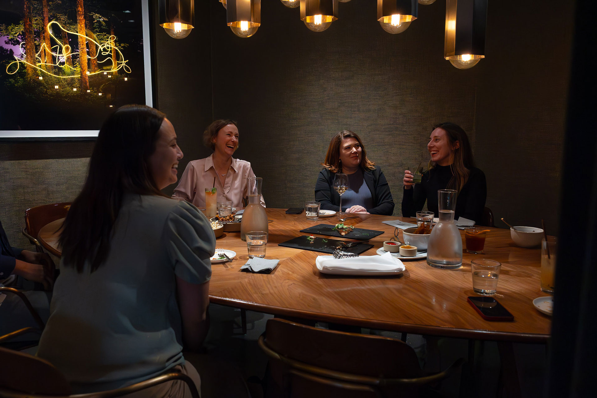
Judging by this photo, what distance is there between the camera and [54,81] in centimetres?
348

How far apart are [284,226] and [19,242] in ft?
7.64

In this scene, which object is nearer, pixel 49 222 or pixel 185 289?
pixel 185 289

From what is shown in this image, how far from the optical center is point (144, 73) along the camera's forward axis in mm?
4117

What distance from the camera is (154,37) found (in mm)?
4152

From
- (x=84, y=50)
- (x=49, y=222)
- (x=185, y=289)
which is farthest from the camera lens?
(x=84, y=50)

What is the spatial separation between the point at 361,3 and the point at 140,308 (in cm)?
405

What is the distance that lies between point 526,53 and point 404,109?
1.23 m

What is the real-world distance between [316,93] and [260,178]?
266 cm

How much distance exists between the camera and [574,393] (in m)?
0.36

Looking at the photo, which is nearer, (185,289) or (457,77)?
(185,289)

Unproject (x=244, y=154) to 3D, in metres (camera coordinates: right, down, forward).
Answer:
(-0.64, -0.53, 5.01)

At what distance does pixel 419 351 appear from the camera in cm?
255

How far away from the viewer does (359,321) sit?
4.00ft

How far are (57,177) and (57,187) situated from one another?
0.09 meters

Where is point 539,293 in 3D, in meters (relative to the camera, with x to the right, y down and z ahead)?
(0.83, 0.33, 1.44)

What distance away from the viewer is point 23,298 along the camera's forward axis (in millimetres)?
1761

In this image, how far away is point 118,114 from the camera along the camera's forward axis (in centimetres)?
125

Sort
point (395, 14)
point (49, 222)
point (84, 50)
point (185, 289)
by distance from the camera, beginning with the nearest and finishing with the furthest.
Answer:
point (185, 289)
point (395, 14)
point (49, 222)
point (84, 50)

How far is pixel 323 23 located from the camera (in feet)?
7.77

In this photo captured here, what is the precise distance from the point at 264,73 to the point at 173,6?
2533mm

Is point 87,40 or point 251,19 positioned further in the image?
point 87,40

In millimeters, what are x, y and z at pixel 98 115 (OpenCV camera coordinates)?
(-1802, -753, 3777)
